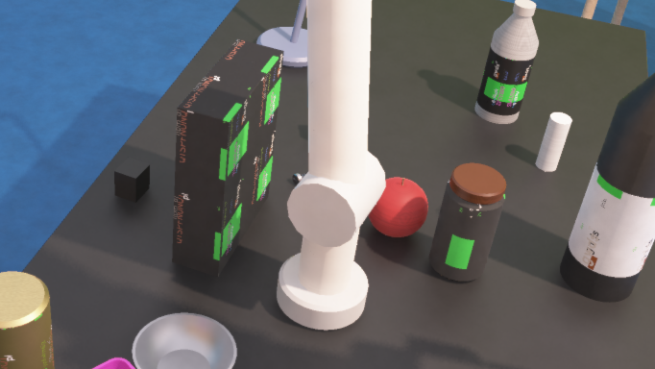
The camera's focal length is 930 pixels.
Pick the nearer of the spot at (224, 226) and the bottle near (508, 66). spot at (224, 226)
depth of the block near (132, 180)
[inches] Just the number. 45
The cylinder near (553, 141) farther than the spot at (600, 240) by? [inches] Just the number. 9
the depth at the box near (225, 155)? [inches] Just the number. 38
